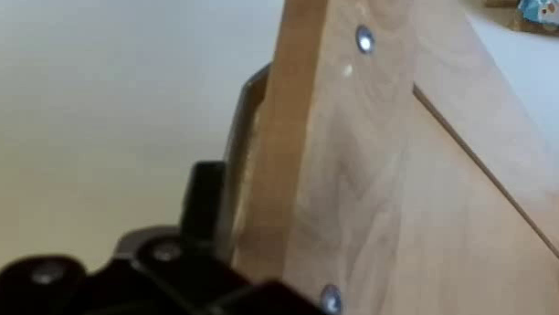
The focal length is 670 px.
- Straight-line distance, the surface at (x=516, y=282) to the surface at (x=292, y=205), in cm? Number only.
= 18.1
- What distance is the surface at (x=292, y=205) from the camera at, in cm? Number only.
= 16.0
- So how far away from us is the surface at (x=516, y=282) in this picture, in cm? Number only.
= 30.1
